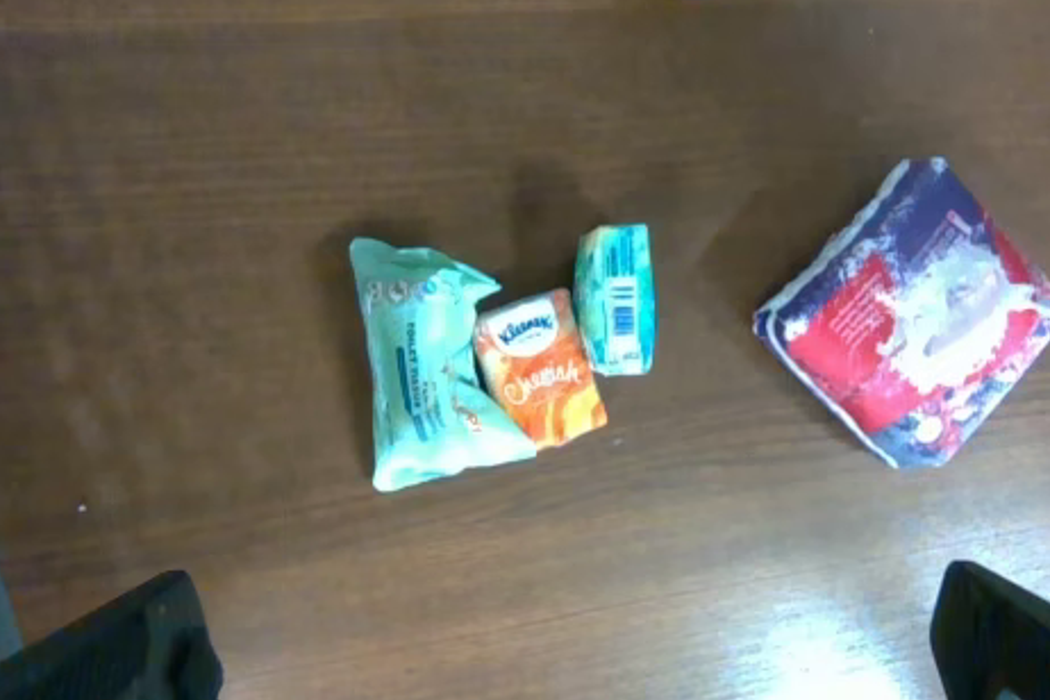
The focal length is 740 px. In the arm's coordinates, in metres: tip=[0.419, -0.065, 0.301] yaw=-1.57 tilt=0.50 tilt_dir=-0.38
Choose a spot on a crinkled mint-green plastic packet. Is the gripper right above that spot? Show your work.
Crinkled mint-green plastic packet: pixel (444, 428)
Going straight down, the gripper lands at: (462, 418)
Gap right in the image ~ -0.008 m
Gap up in the image ~ -0.004 m
Image right, in the arm's axes = (cos(yaw), sin(yaw)) = (cos(-1.57), sin(-1.57)) = (0.001, -1.000)
Image up, in the arm's axes = (-sin(yaw), cos(yaw)) = (1.000, 0.001)
Move = gap right * image right + gap up * image up = -0.008 * (0.001, -1.000) + (-0.004) * (1.000, 0.001) = (-0.004, 0.008) m
Target = tip + move = (0.419, -0.065) + (-0.004, 0.008) = (0.415, -0.057) m
Length of the move = sqrt((-0.004)**2 + 0.008**2) = 0.009 m
Lined up (within 0.02 m)? 0.009 < 0.02, so yes
